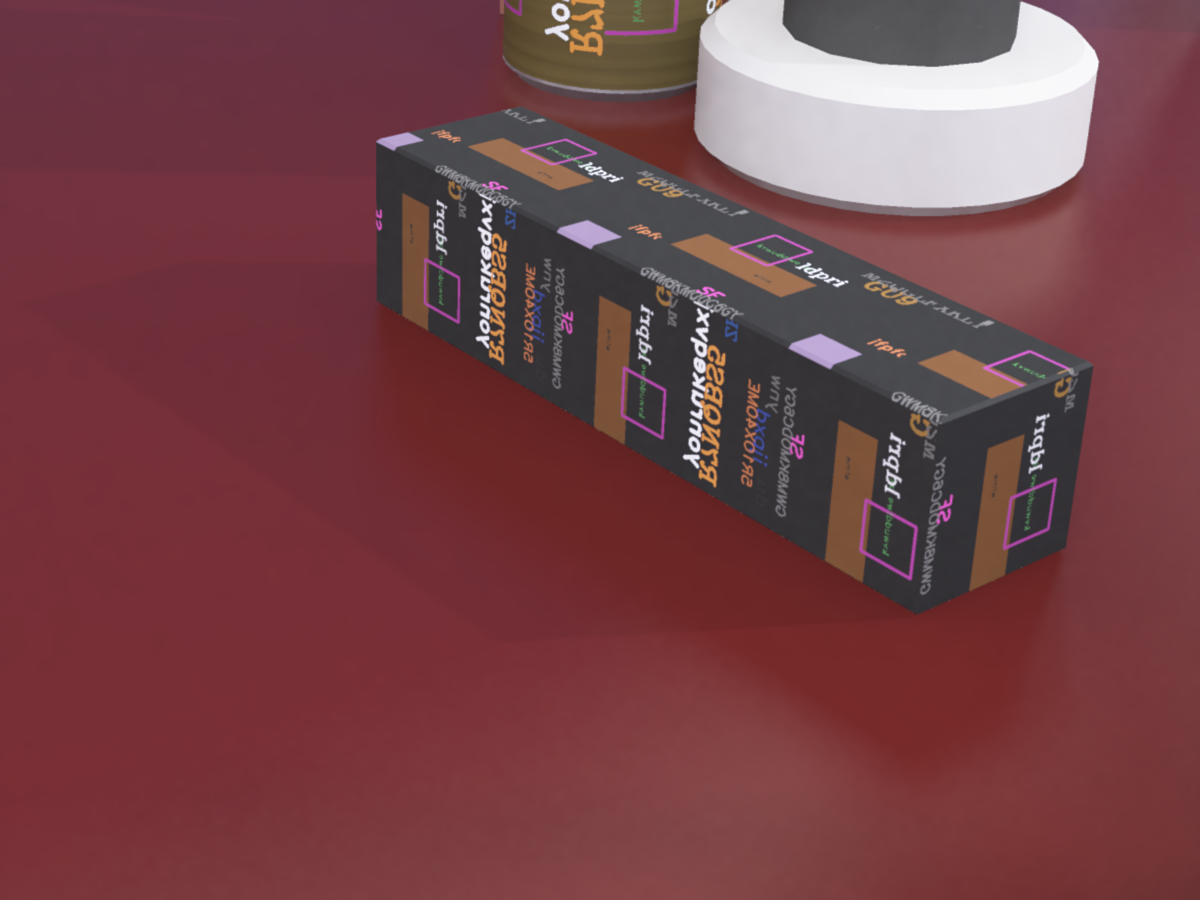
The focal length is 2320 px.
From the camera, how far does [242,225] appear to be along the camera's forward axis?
593 millimetres

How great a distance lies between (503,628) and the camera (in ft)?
1.40

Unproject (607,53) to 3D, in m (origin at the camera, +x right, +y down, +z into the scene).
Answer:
(0.002, -0.116, 0.679)

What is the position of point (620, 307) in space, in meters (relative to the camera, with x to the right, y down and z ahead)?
(0.004, -0.029, 0.480)

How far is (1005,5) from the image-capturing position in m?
0.62

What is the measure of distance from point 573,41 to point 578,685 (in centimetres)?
31.4

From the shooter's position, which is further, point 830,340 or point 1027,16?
point 1027,16

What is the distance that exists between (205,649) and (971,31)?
303mm

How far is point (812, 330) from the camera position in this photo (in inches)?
17.67

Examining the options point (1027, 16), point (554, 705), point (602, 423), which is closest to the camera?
point (554, 705)

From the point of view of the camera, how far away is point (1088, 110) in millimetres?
636

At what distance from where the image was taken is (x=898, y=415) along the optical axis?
425 mm

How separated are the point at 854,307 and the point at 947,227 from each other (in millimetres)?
161

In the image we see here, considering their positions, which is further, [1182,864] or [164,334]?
[164,334]

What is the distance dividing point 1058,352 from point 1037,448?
2.0 cm

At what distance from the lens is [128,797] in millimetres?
376

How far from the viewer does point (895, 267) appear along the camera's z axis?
0.59m

